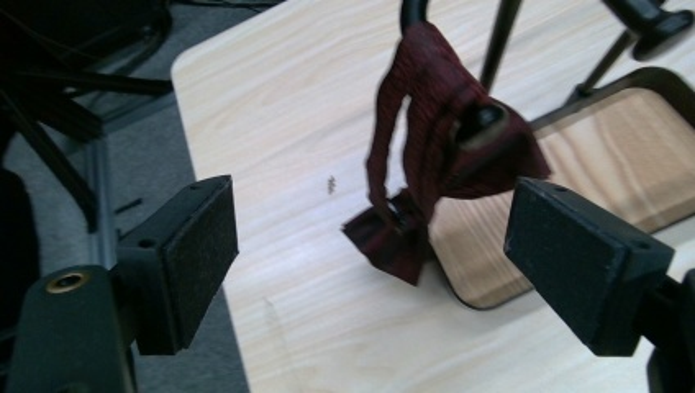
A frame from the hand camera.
[request] Distance from camera to the surface at (513, 102): does it exceed 10 cm? Return a boolean.
[reply] True
[request] Okay, how far behind the surface at (225, 326) does the surface at (117, 177) sit, in cm? Digits only.
[reply] 24
[request] please estimate depth for the surface at (253, 223)
Report lengths in cm. Digits only.
[reply] 29
[request] What's the depth of the surface at (572, 356) in this frame, in cm? Digits only.
[reply] 22
[request] Estimate how far from the lens the surface at (472, 339) is. Report lengths in cm. Digits only.
[reply] 23
[request] distance from the surface at (253, 223) to the surface at (513, 102), in cm? Digits only.
[reply] 23
